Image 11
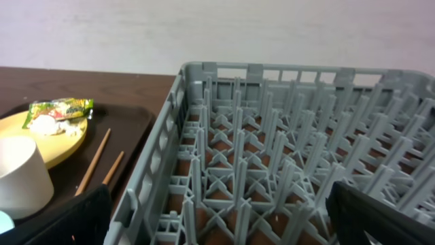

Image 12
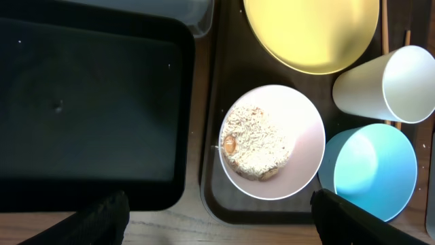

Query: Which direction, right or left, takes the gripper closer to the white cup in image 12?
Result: Right
